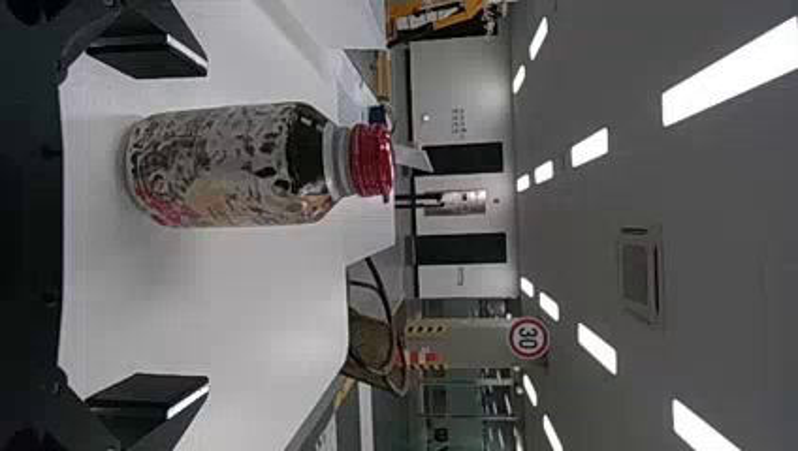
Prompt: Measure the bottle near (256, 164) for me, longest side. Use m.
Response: ~0.133 metres

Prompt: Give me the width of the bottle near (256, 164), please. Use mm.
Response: ~60 millimetres

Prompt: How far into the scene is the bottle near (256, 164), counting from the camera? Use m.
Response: ~0.192 metres

